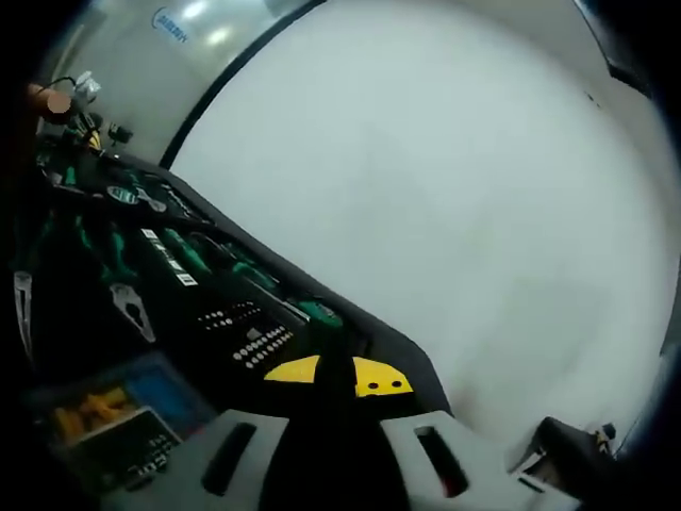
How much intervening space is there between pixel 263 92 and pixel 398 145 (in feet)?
1.92

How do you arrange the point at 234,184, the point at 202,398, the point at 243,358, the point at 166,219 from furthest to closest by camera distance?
1. the point at 234,184
2. the point at 166,219
3. the point at 243,358
4. the point at 202,398

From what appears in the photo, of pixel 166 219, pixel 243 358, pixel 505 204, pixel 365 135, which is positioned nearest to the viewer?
pixel 243 358

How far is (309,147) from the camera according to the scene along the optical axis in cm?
62.4

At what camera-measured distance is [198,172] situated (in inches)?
28.80

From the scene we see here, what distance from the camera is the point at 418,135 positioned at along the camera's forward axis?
1.803 ft

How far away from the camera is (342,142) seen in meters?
0.60

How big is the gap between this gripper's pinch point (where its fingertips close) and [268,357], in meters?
0.06

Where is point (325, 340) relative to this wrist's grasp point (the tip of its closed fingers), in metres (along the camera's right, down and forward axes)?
(-0.024, 0.032, 0.091)

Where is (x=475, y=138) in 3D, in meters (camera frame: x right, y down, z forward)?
(0.403, -0.339, 0.508)

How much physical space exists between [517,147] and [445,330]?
59.8 centimetres

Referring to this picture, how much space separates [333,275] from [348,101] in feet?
1.79

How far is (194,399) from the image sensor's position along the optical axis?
0.242 feet

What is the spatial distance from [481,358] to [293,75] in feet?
3.78

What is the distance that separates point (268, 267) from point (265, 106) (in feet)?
2.21

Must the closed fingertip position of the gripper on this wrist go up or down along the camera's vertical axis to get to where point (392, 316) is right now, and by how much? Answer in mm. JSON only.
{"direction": "down", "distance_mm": 103}

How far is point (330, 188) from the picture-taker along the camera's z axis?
603mm

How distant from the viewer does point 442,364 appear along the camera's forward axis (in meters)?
0.51

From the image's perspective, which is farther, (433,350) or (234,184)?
(234,184)

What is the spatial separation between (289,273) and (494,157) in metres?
0.63

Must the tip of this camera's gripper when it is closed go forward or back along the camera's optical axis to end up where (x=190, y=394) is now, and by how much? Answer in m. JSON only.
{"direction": "back", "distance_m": 0.053}

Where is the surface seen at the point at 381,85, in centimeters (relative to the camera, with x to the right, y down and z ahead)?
(14.4, -55.5, 58.0)

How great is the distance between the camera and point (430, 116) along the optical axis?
1.776 feet

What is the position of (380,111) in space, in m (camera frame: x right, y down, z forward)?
(0.130, -0.436, 0.578)

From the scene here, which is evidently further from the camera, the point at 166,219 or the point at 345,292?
the point at 345,292

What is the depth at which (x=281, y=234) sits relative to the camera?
2.068 ft

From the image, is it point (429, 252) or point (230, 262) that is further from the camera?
point (429, 252)
